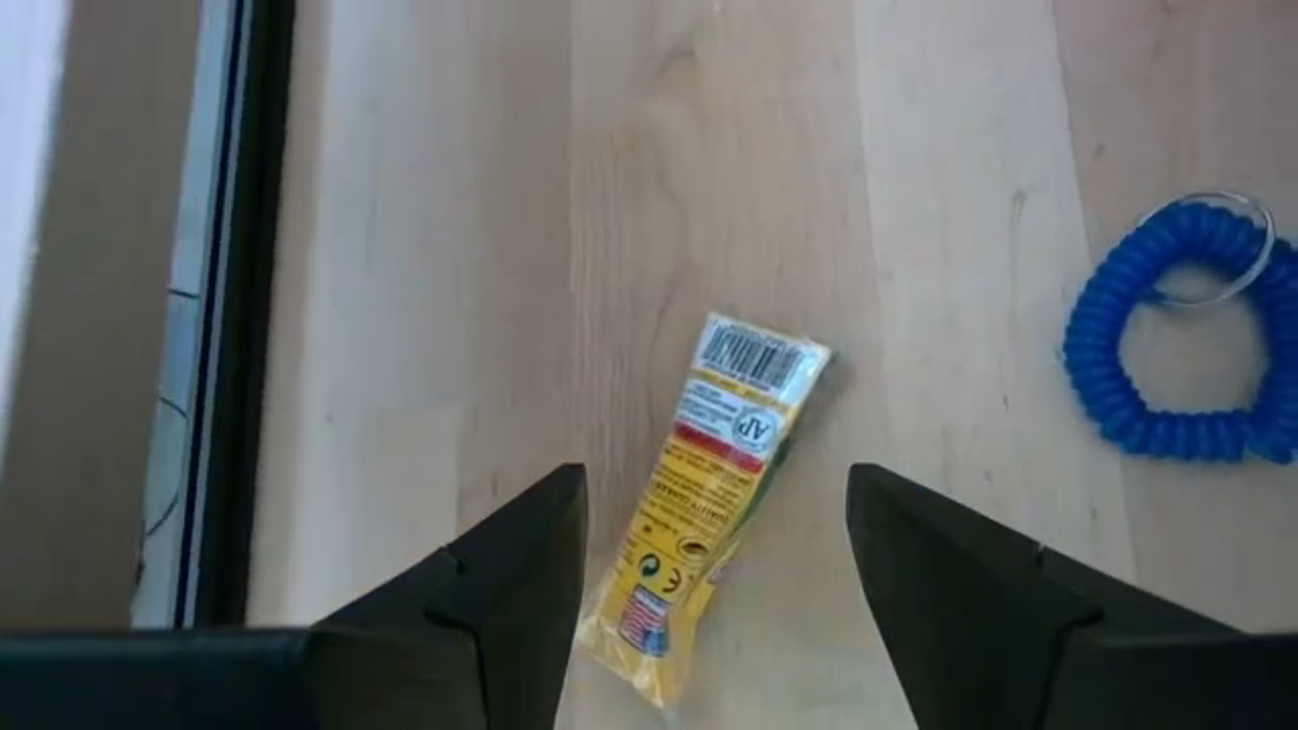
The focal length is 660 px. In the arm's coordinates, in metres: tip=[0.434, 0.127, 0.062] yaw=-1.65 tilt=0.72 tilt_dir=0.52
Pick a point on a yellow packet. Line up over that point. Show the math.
Yellow packet: at (706, 497)
Going straight down, the gripper lands at: (810, 498)
Gap right in the picture: about -0.018 m
Gap up in the picture: about 0.000 m
Picture right, in the arm's axes = (cos(yaw), sin(yaw)) = (cos(-1.65), sin(-1.65)) = (-0.079, -0.997)
Picture up, in the arm's axes = (-sin(yaw), cos(yaw)) = (0.997, -0.079)
Move = gap right * picture right + gap up * picture up = -0.018 * (-0.079, -0.997) + 0.000 * (0.997, -0.079) = (0.001, 0.018) m
Target = tip + move = (0.434, 0.127) + (0.001, 0.018) = (0.435, 0.145) m
Length of the move = sqrt(0.001^2 + 0.018^2) = 0.018 m
Lined up already (within 0.02 m)? 0.018 < 0.02, so yes
